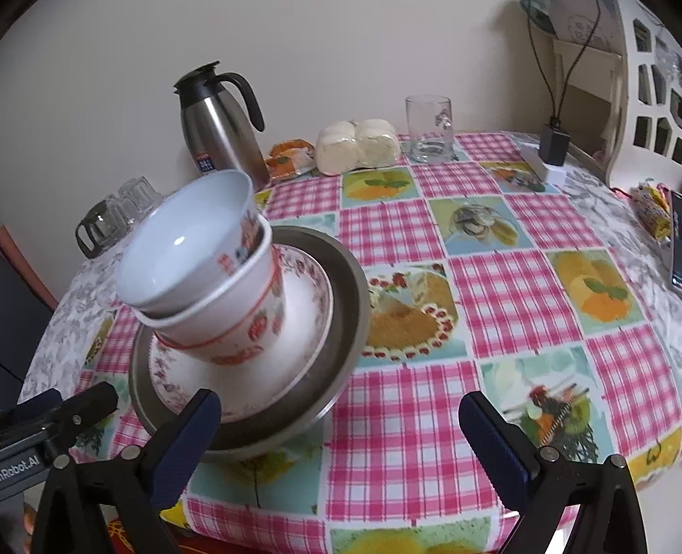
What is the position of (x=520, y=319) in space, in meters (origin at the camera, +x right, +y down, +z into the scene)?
(0.169, 0.036, 0.231)

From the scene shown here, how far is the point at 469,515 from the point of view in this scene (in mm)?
129

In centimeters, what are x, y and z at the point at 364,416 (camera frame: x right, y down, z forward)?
(1.8, 10.8, 20.3)

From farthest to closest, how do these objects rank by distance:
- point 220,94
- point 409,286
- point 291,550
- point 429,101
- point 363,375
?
point 429,101 > point 220,94 > point 409,286 > point 363,375 > point 291,550

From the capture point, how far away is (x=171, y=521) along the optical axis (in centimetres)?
15.2

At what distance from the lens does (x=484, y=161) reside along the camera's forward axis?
0.45 meters

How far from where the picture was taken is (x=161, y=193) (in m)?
0.69

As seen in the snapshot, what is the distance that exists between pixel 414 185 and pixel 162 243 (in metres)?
0.35

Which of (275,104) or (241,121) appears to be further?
(275,104)

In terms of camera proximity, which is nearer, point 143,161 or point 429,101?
point 429,101

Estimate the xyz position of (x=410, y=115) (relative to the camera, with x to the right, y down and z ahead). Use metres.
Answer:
(0.120, -0.284, 0.433)

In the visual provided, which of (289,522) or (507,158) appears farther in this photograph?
(507,158)

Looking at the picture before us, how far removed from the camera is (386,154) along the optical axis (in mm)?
459

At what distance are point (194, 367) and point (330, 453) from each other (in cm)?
14.0

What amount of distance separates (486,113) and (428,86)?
160 millimetres

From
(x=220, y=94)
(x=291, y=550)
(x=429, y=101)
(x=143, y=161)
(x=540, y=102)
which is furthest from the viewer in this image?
(x=143, y=161)

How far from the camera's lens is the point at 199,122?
1.323 feet

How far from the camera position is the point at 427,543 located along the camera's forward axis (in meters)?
0.12

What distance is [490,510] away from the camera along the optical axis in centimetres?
12.7

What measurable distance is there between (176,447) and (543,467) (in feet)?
0.35

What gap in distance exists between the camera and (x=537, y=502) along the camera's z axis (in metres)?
0.04

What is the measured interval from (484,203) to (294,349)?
0.32 meters

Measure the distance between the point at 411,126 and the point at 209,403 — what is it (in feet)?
1.67
